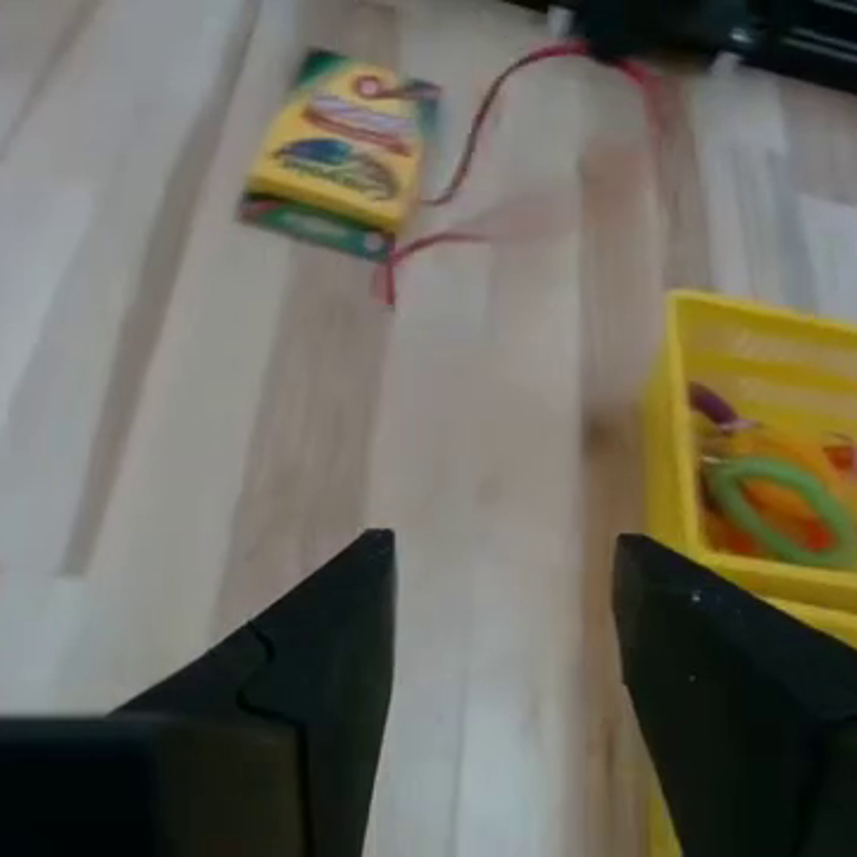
the yellow basket at [817, 377] lateral displacement from the gripper axis: Right: 0.154 m
the yellow basket at [817, 377] forward offset from the gripper tips along the gripper's pointing direction: 0.223 m
